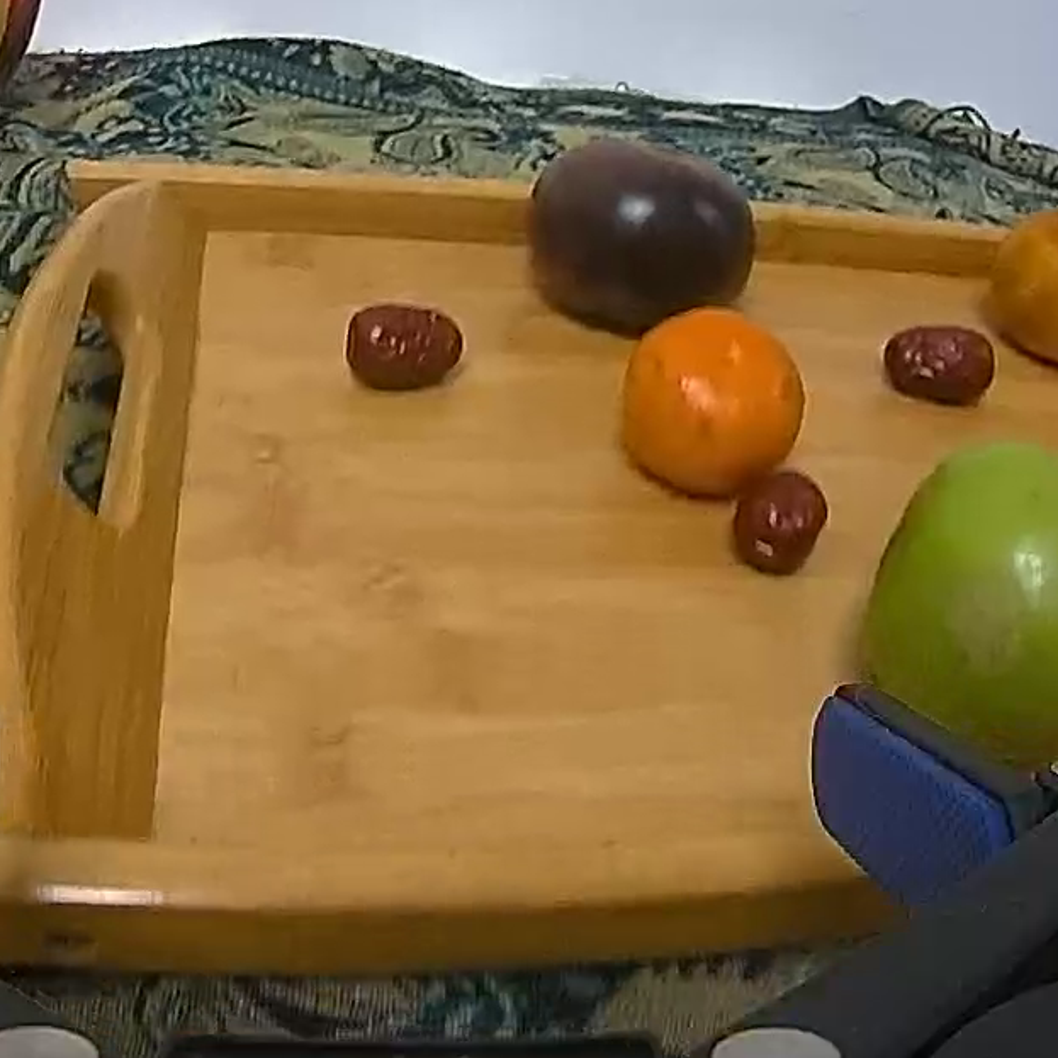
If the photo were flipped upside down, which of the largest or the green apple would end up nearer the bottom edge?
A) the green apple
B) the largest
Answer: B
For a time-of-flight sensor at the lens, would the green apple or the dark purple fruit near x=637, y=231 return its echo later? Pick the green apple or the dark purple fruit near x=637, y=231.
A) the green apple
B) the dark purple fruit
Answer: B
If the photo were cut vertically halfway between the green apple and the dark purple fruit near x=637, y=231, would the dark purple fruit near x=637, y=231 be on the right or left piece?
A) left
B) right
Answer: A
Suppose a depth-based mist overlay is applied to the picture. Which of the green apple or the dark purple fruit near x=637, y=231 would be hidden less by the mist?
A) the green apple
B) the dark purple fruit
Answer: A
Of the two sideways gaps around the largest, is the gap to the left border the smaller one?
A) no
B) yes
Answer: A
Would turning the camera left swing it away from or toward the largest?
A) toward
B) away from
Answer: B
